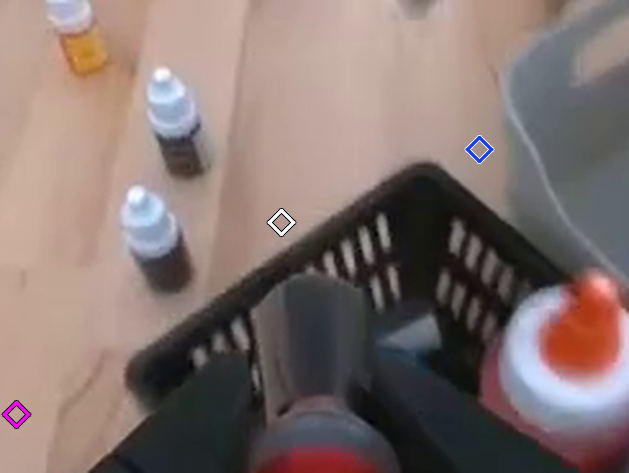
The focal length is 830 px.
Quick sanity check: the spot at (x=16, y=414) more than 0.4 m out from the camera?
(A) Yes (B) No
B
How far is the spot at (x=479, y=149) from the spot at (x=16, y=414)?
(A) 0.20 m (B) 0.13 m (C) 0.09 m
A
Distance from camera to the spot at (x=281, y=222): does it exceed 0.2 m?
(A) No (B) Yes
B
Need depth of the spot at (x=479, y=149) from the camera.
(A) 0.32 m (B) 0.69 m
A
